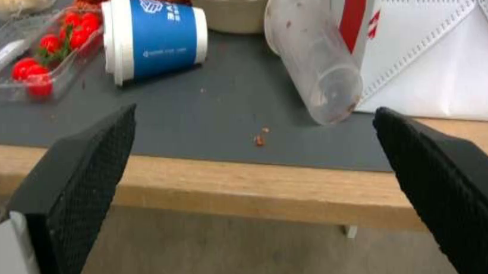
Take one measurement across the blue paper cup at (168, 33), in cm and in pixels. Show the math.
Actual span ~ 12.5 cm
Endpoints: (104, 38), (207, 31)
Span in the image = sqrt((207 - 104)**2 + (38 - 31)**2) = 103 px
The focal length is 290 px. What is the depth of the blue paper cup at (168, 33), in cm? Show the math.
Distance from the camera = focal length * actual span / span in the image = 290 * 12.5 / 103 = 35.2 cm
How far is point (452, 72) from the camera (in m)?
0.28
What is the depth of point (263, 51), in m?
0.43
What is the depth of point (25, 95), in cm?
35.9
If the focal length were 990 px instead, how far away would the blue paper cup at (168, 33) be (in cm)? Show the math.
Distance from the camera = focal length * actual span / span in the image = 990 * 12.5 / 103 = 120.1 cm
